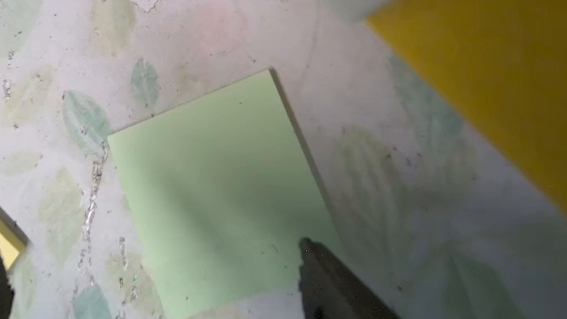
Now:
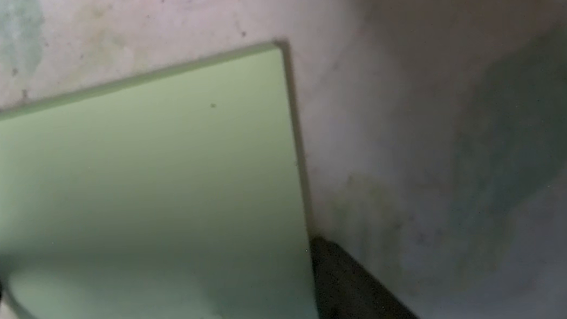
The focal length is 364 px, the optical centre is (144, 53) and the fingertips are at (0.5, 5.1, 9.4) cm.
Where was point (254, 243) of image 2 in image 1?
[286, 189]
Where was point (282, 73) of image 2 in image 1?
[272, 81]
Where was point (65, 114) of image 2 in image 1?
[173, 119]
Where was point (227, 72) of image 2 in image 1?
[247, 82]
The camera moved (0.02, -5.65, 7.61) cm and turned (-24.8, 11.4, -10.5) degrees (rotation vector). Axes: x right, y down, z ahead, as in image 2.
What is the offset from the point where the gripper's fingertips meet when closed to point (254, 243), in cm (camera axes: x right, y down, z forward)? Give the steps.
In image 1: (286, 189)
Lens distortion: small
Corrected for the turn = (286, 189) rotated by (24.8, -11.4, 10.5) degrees = (190, 38)
Parallax in y = 38 − 243 = -205 px
Pixels from centre = 38 − 53 = -15 px
Depth = (focal length × move down − pixels from centre × move ahead) ÷ parallax = (364 × (-5.65) − (-15) × 7.61) ÷ (-205) = (-2056.6 − (-114.15)) ÷ (-205) = -1942.45 ÷ (-205) = 9.5 cm
Right of the camera ≈ 2.9 cm
Down from the camera ≈ 4.6 cm
Offset = (right, down, depth) − fingertips = (2.9, 4.6, 9.5) − (0.5, 5.1, 9.4) = (2.4, -0.5, 0.1) cm
Between the fingers? maybe
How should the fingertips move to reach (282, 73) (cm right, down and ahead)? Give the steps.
In image 1: (272, 81)
Lens distortion: small
Corrected for the turn = (272, 81) rotated by (24.8, -11.4, 10.5) degrees = (206, -62)
Parallax in y = -62 − 73 = -135 px
Pixels from centre = -62 − 53 = -115 px
Depth = (focal length × move down − pixels from centre × move ahead) ÷ parallax = (364 × (-5.65) − (-115) × 7.61) ÷ (-135) = (-2056.6 − (-875.15)) ÷ (-135) = -1181.45 ÷ (-135) = 8.8 cm
Right of the camera = (x − centre x) × depth ÷ focal length = (282 − 144) × 8.8 ÷ 364 = 3.3 cm
Down from the camera = (y − centre y) × depth ÷ focal length = (73 − 53) × 8.8 ÷ 364 = 0.5 cm
Offset = (right, down, depth) − fingertips = (3.3, 0.5, 8.8) − (0.5, 5.1, 9.4) = (2.8, -4.6, -0.6) cm
Between the fingers? no
